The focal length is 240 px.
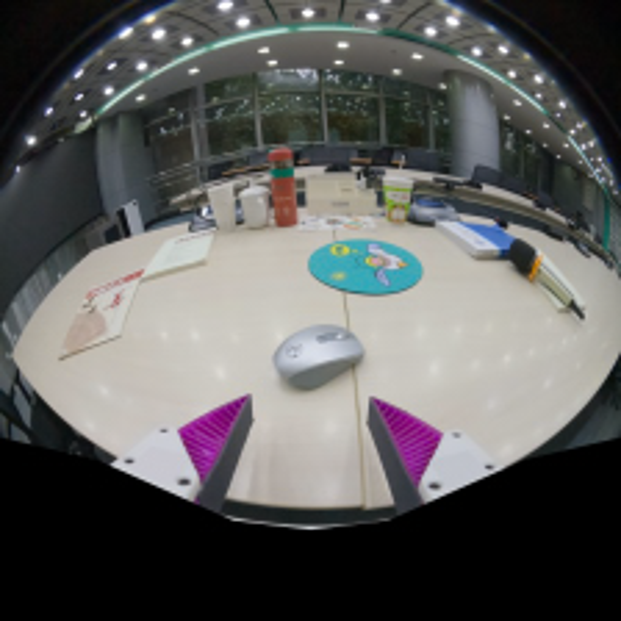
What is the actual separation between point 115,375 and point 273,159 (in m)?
0.597

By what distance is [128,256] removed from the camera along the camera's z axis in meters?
0.648

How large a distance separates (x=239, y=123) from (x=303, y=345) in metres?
5.492

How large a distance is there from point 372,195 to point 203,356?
677 mm

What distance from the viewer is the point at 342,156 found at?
253.0 cm

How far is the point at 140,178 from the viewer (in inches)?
138.28

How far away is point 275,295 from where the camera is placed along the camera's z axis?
387 mm

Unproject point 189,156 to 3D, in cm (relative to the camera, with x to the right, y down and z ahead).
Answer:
(-258.9, -327.5, 391.6)

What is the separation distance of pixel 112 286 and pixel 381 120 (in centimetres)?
571.8

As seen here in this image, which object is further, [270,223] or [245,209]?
[270,223]

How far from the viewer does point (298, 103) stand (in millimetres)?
3638

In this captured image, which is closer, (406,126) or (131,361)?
(131,361)

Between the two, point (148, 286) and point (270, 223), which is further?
point (270, 223)

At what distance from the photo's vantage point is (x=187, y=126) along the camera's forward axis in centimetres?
345.2

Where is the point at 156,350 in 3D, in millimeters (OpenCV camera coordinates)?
(-223, 59, 296)

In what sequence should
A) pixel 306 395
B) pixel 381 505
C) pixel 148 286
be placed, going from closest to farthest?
pixel 381 505 < pixel 306 395 < pixel 148 286

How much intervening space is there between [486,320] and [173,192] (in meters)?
5.875

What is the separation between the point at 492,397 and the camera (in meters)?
0.203

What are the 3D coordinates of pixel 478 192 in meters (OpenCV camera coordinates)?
(1.421, -0.995, 1.499)

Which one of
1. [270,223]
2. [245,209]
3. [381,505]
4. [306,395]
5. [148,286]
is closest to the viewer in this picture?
[381,505]

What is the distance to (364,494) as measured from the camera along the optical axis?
154mm

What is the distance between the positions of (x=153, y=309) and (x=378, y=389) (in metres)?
0.395

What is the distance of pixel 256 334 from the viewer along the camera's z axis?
0.317 meters
